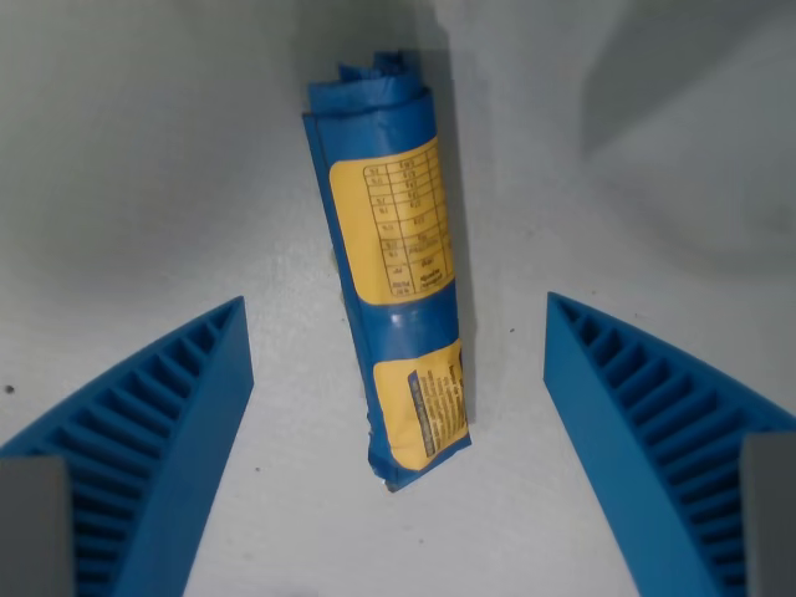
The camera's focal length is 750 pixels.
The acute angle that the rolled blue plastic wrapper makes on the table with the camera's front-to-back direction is 8 deg.
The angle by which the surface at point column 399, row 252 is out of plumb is 85 deg.
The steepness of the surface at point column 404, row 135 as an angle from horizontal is 20 deg.
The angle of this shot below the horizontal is 63 deg.
